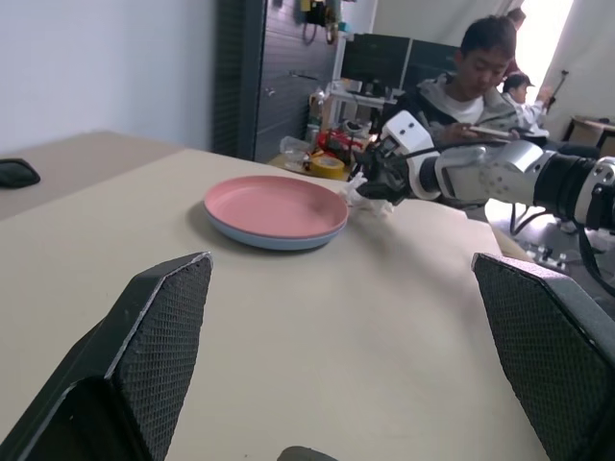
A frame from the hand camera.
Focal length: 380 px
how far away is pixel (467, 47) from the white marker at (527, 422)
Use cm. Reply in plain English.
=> I can't see the white marker here.
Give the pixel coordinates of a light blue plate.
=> (259, 240)
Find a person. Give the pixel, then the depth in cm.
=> (472, 77), 111.7 centimeters
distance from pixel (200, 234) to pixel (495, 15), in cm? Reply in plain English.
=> Approximately 103.3 centimeters.
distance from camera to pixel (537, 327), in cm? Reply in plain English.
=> It's 7.4 centimeters away.
